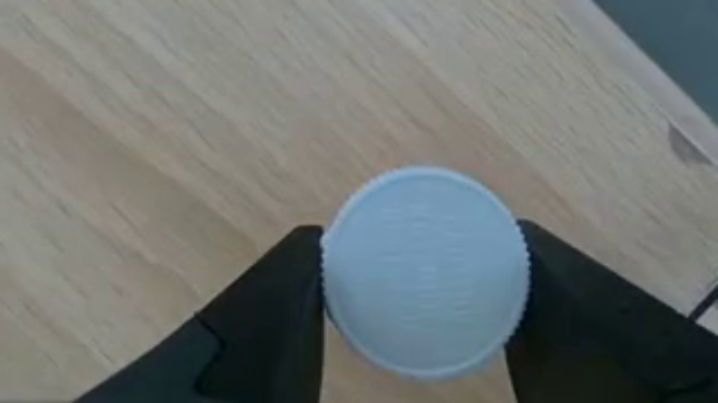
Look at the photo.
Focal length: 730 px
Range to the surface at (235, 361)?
6.7 centimetres.

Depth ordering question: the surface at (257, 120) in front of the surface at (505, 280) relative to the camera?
No.

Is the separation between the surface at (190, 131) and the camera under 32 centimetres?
Yes.

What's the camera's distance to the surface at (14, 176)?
13.6 centimetres.

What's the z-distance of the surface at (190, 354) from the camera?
6.8 centimetres.

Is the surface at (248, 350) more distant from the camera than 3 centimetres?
Yes.

